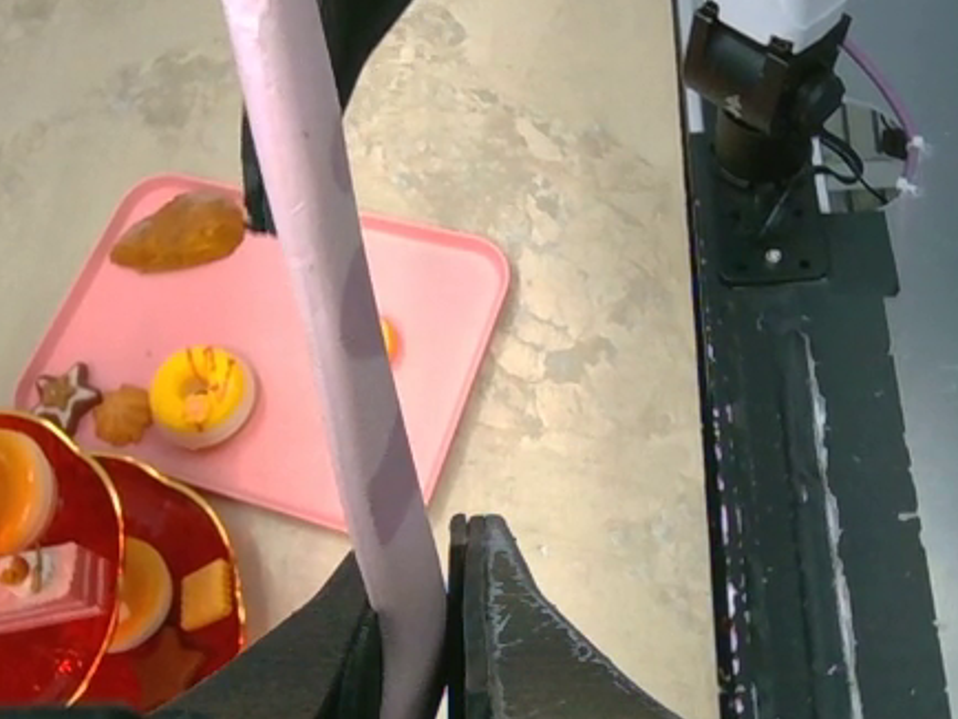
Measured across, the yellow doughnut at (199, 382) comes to 0.069 m.
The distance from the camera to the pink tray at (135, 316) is 0.671 m.
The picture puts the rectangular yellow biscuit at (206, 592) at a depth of 0.553 m.
